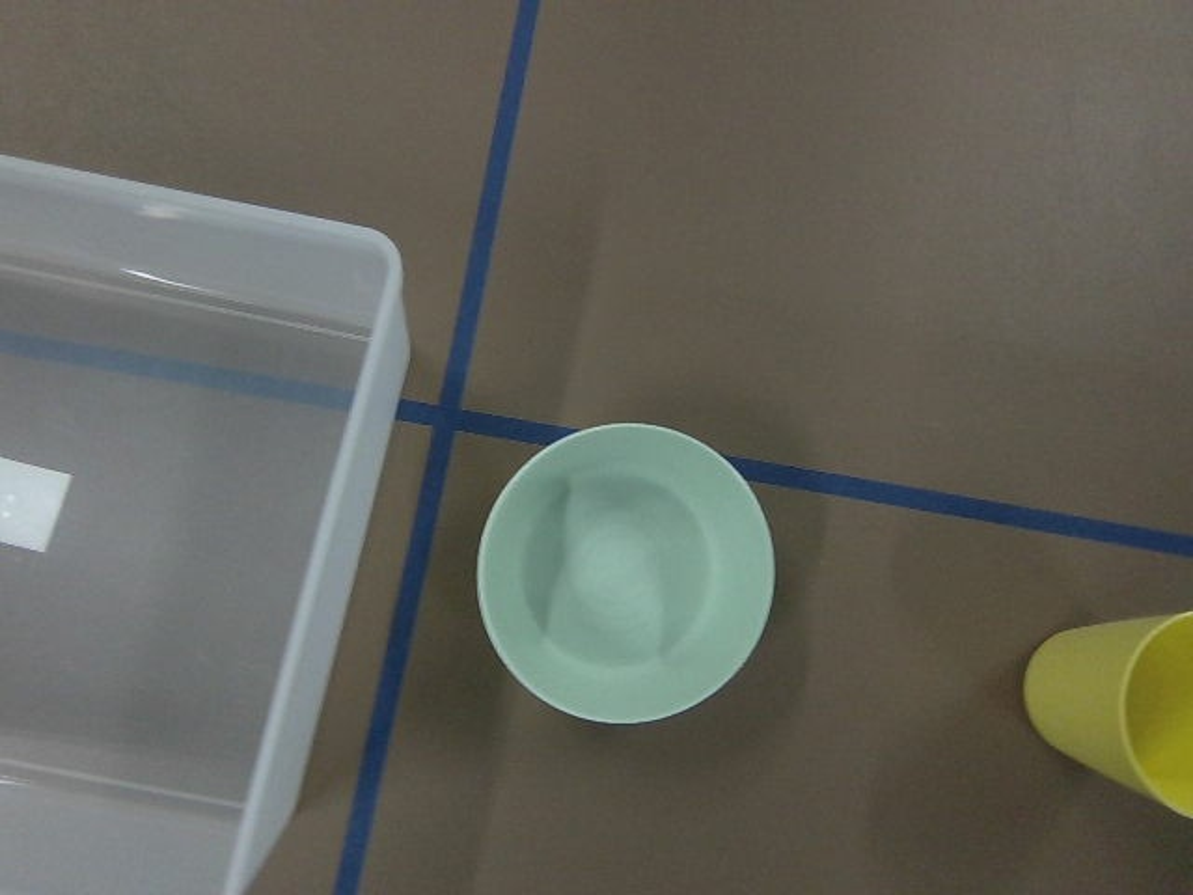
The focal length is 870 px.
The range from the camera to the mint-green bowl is 38.9 cm.
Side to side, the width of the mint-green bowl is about 11.9 cm.
